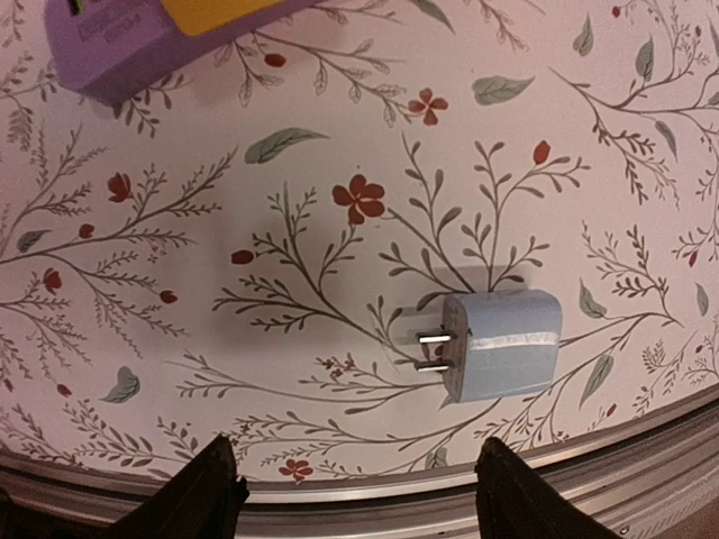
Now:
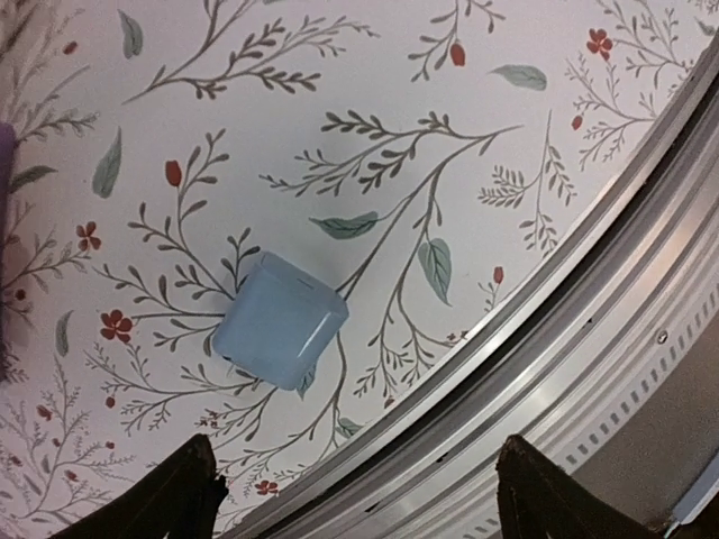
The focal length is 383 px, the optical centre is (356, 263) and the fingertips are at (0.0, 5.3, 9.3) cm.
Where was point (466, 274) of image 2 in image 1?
[602, 394]
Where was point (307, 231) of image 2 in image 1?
[572, 284]
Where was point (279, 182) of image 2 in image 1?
[587, 236]
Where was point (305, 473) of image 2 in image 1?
[350, 477]
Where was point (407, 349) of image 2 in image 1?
[535, 422]
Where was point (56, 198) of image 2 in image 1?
[430, 48]
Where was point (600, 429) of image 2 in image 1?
out of view
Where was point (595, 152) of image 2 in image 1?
[692, 374]
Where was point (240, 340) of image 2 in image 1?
[503, 333]
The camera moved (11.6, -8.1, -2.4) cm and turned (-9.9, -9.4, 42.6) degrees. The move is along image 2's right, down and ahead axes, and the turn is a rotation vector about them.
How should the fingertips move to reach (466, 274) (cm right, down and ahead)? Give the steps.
In image 1: (602, 394)
Lens distortion: too large to triangulate
Depth ≈ 17.5 cm
Right of the camera ≈ 5.2 cm
Down from the camera ≈ 0.5 cm
From the fingertips = (right, down, depth) − fingertips = (5.2, 0.5, 17.5) − (0.0, 5.3, 9.3) = (5.2, -4.8, 8.2) cm
Is that point where the fingertips would close? no
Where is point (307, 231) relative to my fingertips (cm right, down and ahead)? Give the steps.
In image 1: (572, 284)
Lens distortion: too large to triangulate
Depth ≈ 16.1 cm
Right of the camera = (x − centre x) × depth ÷ focal length = (307 − 356) × 16.1 ÷ 383 = -2.1 cm
Down from the camera = (y − centre y) × depth ÷ focal length = (231 − 263) × 16.1 ÷ 383 = -1.3 cm
From the fingertips = (right, down, depth) − fingertips = (-2.1, -1.3, 16.1) − (0.0, 5.3, 9.3) = (-2.1, -6.6, 6.8) cm
Is that point where the fingertips would close? no
